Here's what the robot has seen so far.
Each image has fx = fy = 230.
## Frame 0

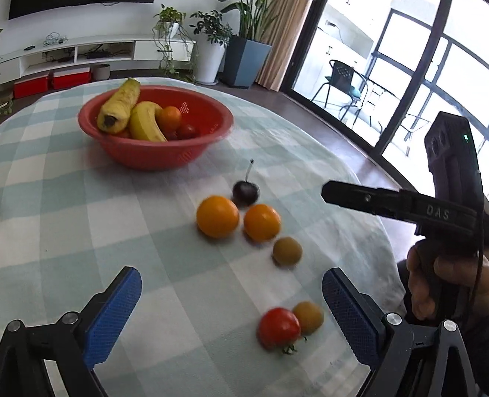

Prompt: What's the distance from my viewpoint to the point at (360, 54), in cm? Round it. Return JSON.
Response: {"estimate_cm": 277}

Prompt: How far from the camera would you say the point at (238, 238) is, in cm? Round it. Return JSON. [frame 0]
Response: {"estimate_cm": 23}

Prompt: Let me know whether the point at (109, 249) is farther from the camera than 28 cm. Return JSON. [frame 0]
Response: {"estimate": false}

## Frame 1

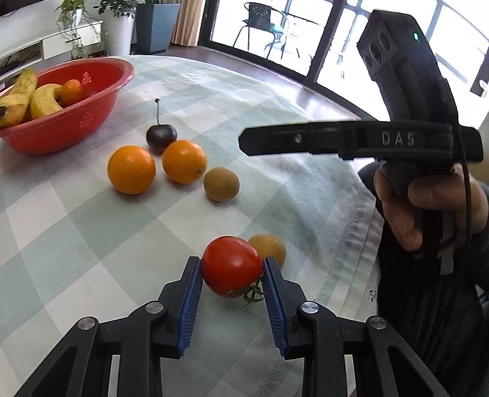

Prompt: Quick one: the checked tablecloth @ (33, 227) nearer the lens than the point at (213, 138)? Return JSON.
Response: {"estimate": true}

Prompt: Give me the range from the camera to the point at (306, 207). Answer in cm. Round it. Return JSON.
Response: {"estimate_cm": 21}

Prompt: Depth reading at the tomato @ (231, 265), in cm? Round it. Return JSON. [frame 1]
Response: {"estimate_cm": 11}

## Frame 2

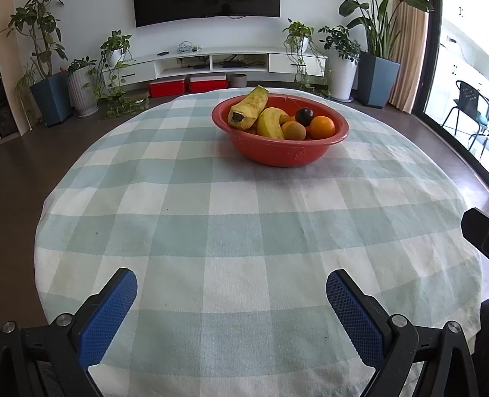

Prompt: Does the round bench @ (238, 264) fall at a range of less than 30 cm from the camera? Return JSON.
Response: {"estimate": true}

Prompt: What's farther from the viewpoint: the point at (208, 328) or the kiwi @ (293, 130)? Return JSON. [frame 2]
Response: {"estimate": "kiwi @ (293, 130)"}

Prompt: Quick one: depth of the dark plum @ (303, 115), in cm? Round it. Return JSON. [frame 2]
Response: {"estimate_cm": 31}

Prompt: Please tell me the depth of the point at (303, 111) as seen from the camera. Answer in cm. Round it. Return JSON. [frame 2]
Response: {"estimate_cm": 32}

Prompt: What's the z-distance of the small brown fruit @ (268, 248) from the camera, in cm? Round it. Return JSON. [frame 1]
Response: {"estimate_cm": 15}

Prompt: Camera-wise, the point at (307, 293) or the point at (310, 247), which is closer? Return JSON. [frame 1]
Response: {"estimate": "point at (307, 293)"}

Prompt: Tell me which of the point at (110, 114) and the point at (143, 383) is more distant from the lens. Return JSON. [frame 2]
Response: {"estimate": "point at (110, 114)"}

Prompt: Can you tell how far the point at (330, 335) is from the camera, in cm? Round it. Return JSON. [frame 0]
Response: {"estimate_cm": 17}

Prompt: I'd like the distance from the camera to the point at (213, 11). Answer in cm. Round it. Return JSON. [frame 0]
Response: {"estimate_cm": 157}

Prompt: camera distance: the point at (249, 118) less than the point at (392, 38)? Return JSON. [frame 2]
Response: {"estimate": true}

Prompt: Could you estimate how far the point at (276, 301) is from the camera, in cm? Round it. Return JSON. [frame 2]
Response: {"estimate_cm": 17}

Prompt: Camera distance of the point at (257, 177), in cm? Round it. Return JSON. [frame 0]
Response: {"estimate_cm": 31}

